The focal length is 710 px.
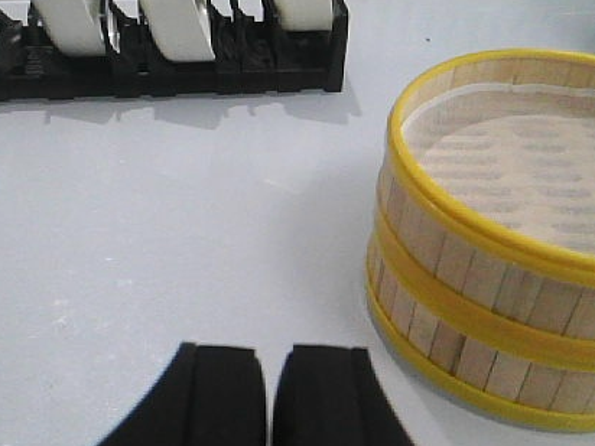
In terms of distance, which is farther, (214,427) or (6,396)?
(6,396)

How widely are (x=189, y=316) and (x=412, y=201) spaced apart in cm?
17.3

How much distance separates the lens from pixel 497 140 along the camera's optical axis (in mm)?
467

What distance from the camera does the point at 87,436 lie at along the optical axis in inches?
15.58

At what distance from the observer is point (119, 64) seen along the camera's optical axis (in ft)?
2.13

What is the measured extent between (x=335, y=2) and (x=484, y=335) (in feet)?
1.25

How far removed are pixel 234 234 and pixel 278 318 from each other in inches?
3.50

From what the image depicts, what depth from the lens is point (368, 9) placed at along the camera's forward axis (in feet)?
2.76

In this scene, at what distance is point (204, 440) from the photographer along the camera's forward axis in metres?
0.09

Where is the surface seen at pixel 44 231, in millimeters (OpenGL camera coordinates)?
(-189, -6, -523)

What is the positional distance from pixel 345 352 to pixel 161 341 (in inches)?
13.99

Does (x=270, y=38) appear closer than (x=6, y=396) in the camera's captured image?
No

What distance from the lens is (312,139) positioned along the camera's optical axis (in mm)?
634

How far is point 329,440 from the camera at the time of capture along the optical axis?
3.55 inches

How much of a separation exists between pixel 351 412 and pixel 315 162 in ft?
1.70

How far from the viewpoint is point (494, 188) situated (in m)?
0.43

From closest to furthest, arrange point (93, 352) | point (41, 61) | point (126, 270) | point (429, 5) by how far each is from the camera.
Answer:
point (93, 352) → point (126, 270) → point (41, 61) → point (429, 5)

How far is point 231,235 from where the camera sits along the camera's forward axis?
53.1 cm

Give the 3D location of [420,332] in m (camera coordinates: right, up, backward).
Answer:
(0.073, -0.065, -0.423)

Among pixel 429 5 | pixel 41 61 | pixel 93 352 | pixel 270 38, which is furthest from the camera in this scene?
pixel 429 5

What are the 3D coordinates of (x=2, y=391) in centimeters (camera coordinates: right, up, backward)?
(-17.6, -10.1, -41.5)

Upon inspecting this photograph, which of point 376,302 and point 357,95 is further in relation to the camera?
point 357,95

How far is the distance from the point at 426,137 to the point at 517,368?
153 mm
